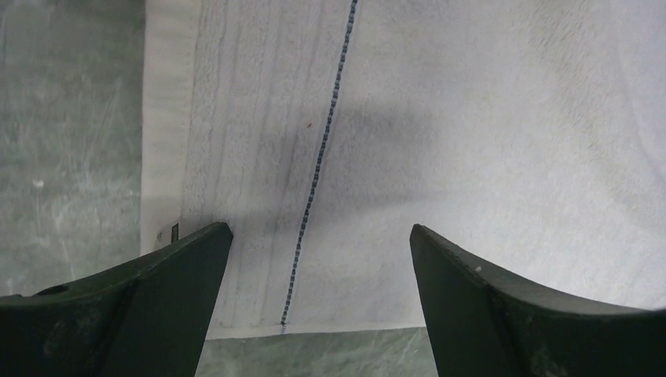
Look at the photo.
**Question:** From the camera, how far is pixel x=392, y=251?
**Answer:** About 7.5 inches

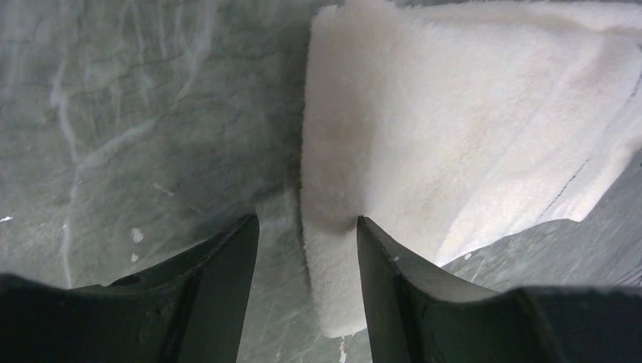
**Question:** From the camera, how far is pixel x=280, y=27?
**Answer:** About 4.8 inches

